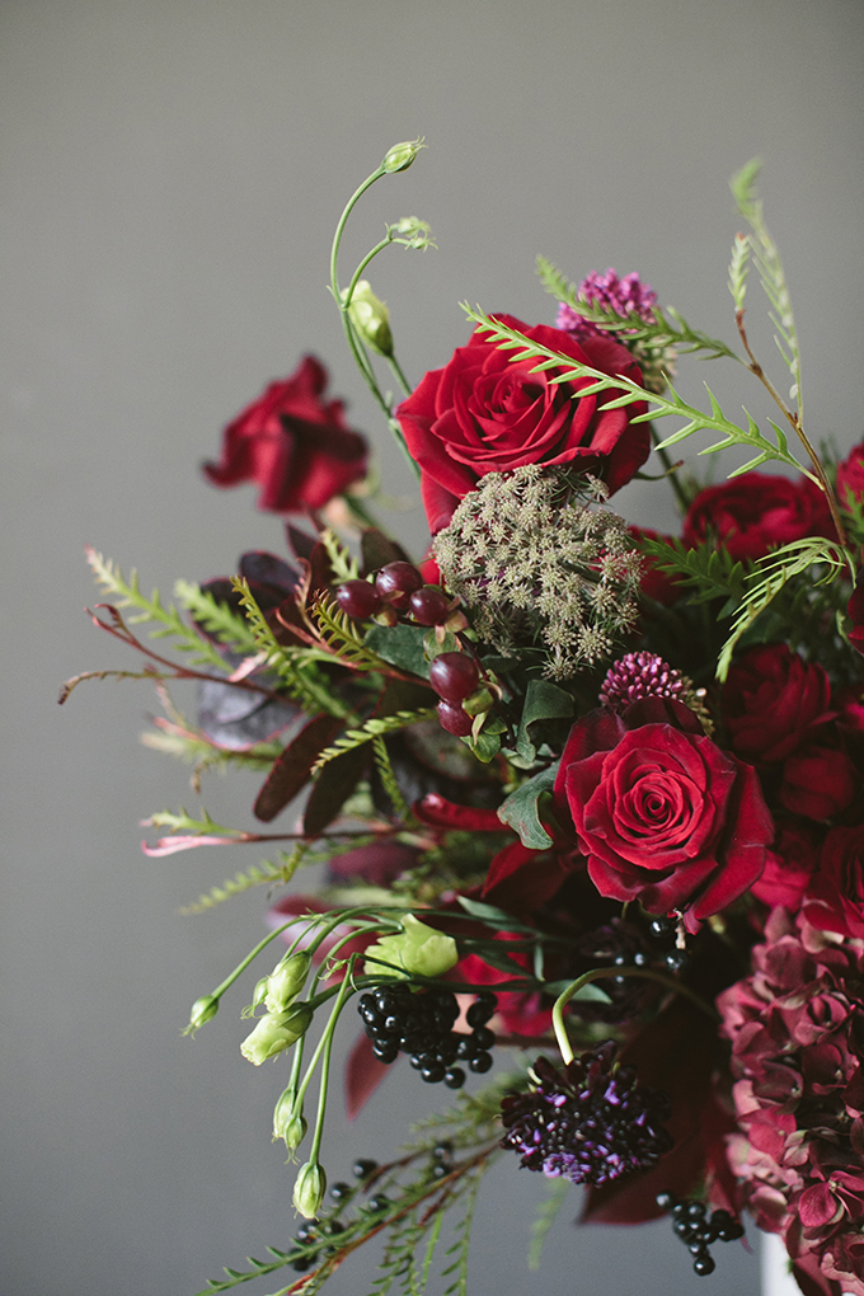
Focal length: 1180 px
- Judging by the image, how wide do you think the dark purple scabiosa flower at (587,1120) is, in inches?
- 2.3 in
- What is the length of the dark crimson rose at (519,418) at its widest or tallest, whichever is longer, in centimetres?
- 8.2 cm
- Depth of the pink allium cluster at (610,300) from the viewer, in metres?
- 0.455 m
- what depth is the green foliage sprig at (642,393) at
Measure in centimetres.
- 36.9 cm
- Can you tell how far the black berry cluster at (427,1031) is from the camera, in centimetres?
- 42.1 cm
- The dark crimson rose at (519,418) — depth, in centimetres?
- 39.6 cm
